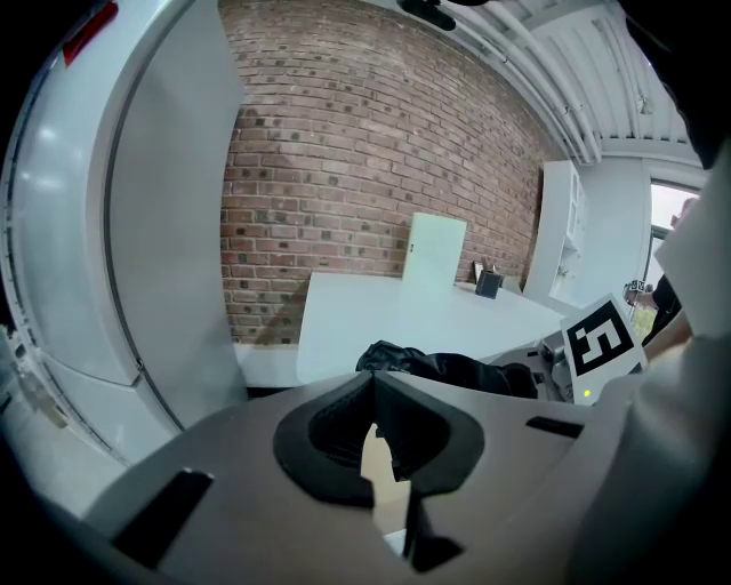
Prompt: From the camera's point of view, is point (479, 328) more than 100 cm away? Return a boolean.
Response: False

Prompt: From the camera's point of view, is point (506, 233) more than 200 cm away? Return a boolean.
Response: False

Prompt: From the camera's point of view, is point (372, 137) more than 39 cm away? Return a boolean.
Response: True

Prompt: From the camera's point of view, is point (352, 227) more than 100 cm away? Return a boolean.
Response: False

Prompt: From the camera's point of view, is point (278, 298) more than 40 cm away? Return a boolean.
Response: True

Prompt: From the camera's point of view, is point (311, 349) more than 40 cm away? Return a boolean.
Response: False

